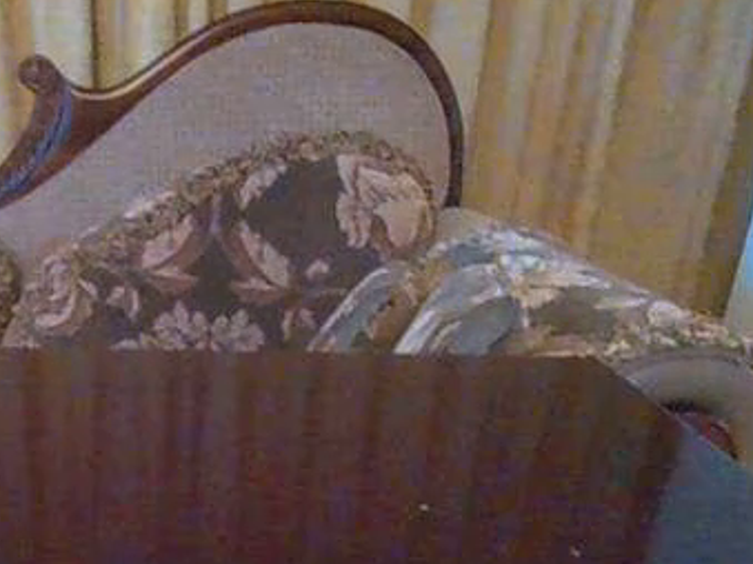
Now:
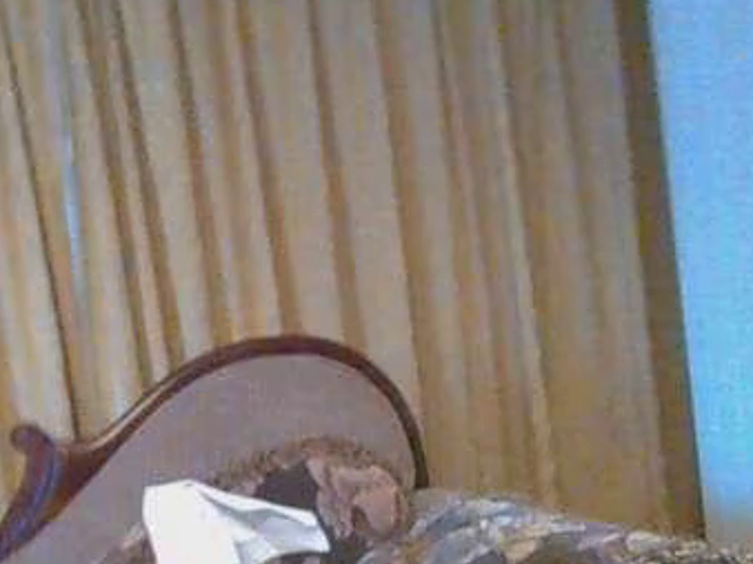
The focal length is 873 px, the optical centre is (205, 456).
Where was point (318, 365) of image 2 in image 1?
[371, 43]
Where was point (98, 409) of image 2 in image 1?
[122, 54]
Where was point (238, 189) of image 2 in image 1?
out of view
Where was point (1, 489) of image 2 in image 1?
[6, 127]
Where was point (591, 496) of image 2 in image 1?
[624, 244]
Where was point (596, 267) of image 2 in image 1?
out of view
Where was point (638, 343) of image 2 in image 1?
[733, 81]
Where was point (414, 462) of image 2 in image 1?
[450, 175]
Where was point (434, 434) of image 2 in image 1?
[479, 146]
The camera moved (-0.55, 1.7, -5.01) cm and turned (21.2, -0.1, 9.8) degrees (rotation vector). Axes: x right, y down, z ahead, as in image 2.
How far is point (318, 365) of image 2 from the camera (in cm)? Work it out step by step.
Match in image 1: (371, 43)
Lens distortion: small
Without the rotation = (371, 43) rotated by (-21.2, 0.1, -9.8) degrees = (317, 372)
Parallax in y = 372 − 365 = 7 px, too small to triangulate
Estimated depth ≈ 181.0 cm
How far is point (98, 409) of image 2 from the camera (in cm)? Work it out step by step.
Match in image 1: (122, 54)
Lens distortion: small
Without the rotation = (122, 54) rotated by (-21.2, 0.1, -9.8) degrees = (96, 418)
Parallax in y = 418 − 409 = 9 px, too small to triangulate
Estimated depth ≈ 228.0 cm
